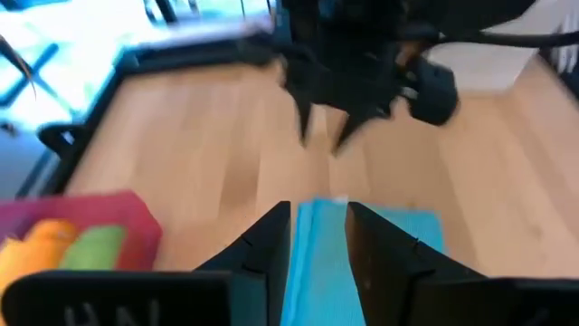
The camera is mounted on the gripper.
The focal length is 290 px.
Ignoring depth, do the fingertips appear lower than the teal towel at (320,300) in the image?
no
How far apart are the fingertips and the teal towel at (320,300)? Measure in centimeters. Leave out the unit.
21.0
